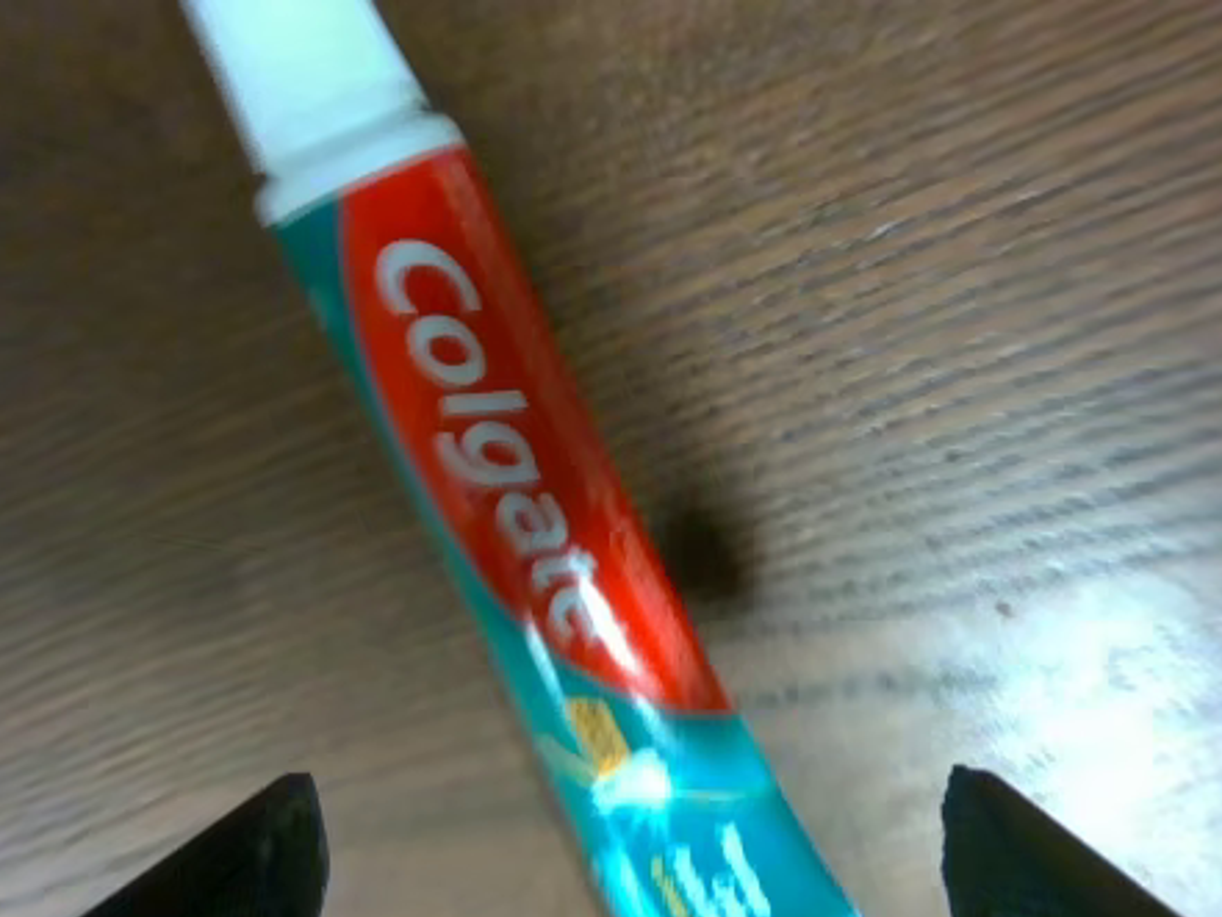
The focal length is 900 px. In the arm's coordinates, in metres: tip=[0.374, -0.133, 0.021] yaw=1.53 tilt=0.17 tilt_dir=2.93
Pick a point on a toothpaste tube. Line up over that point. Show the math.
Toothpaste tube: pixel (727, 904)
Where the gripper would land: (607, 743)
Gap right in the picture: about 0.017 m
Gap up in the picture: about -0.028 m
Picture right, in the arm's axes = (cos(yaw), sin(yaw)) = (cos(1.53), sin(1.53)) = (0.041, 0.999)
Picture up, in the arm's axes = (-sin(yaw), cos(yaw)) = (-0.999, 0.041)
Move = gap right * picture right + gap up * picture up = 0.017 * (0.041, 0.999) + (-0.028) * (-0.999, 0.041) = (0.029, 0.016) m
New position = tip + move = (0.374, -0.133) + (0.029, 0.016) = (0.403, -0.117) m
Length of the move = sqrt(0.029^2 + 0.016^2) = 0.033 m
Lined up before the move (within 0.02 m)? 0.033 >= 0.02, so no
